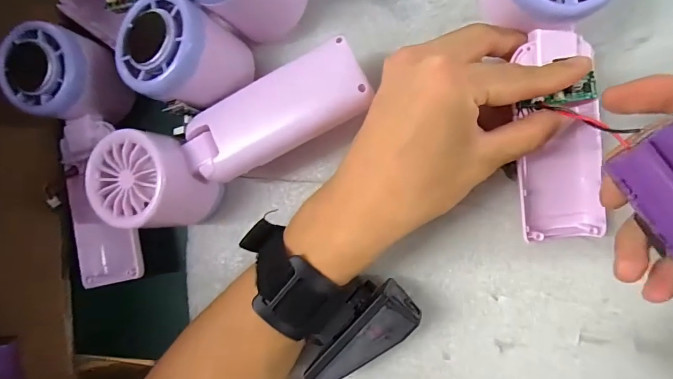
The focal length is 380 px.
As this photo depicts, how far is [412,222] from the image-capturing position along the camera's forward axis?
18.1 cm

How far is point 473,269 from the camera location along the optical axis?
0.222 metres

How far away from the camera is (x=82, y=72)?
0.792 ft

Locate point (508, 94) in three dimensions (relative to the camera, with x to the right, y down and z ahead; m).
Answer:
(0.077, -0.042, 0.165)

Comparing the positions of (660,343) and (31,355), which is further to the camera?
(31,355)

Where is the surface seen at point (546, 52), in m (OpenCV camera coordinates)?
(0.107, -0.069, 0.188)

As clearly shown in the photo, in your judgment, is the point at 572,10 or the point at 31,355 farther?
the point at 31,355

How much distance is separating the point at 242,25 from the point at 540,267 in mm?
225

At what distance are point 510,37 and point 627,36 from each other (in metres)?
0.075

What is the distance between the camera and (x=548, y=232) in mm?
211

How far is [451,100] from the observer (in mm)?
154

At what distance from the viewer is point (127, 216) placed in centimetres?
21.0

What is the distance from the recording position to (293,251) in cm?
19.2

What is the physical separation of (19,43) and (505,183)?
1.018 ft

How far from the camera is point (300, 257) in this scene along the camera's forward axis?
18.8 centimetres

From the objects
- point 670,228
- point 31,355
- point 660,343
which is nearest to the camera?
point 670,228

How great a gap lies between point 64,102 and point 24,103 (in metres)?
0.030

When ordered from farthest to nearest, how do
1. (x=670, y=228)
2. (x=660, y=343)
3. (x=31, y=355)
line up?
1. (x=31, y=355)
2. (x=660, y=343)
3. (x=670, y=228)

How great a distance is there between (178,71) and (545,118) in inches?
7.31

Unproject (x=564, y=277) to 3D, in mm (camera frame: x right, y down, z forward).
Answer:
(131, 51, 210)

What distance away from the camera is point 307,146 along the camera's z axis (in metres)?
0.251

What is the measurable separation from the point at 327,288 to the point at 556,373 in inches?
5.65
